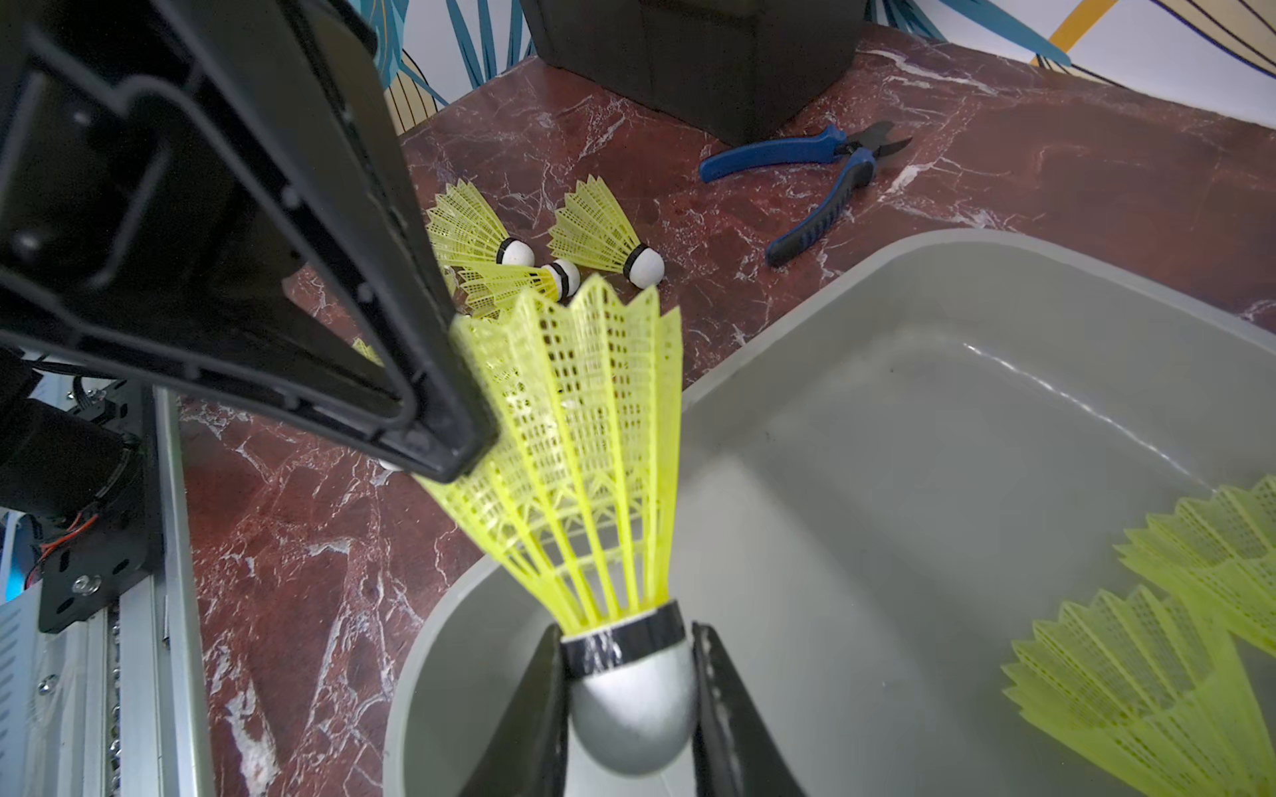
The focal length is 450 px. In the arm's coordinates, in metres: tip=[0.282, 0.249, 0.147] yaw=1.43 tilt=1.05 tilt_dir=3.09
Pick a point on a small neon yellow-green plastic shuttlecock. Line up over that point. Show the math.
Small neon yellow-green plastic shuttlecock: at (1127, 676)
Spot straight below the gripper: (630, 648)
Error right in the image ≈ 0.169 m
Error up in the image ≈ 0.001 m
Image right, in the arm's axes = (cos(yaw), sin(yaw)) = (cos(1.43), sin(1.43)) = (0.140, 0.990)
Image up, in the arm's axes = (-sin(yaw), cos(yaw)) = (-0.990, 0.140)
Move = error right × image right + error up × image up = 0.169 × (0.140, 0.990) + 0.001 × (-0.990, 0.140) = (0.023, 0.167) m
New position = tip + move = (0.282, 0.249) + (0.023, 0.167) = (0.305, 0.416) m
Length of the move = √(0.023² + 0.167²) = 0.169 m
Lined up to begin with (within 0.02 m)? 0.169 ≥ 0.02, so no
